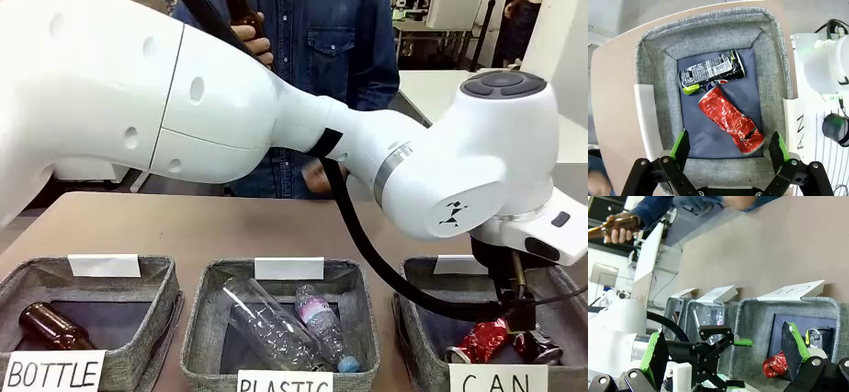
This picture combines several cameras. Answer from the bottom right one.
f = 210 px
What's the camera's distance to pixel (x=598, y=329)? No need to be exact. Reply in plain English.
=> It's about 373 mm away.
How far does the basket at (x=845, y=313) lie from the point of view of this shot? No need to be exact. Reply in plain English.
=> The camera is 323 mm from the basket at (x=845, y=313).
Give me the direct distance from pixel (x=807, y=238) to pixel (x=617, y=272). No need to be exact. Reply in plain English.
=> I get 5692 mm.
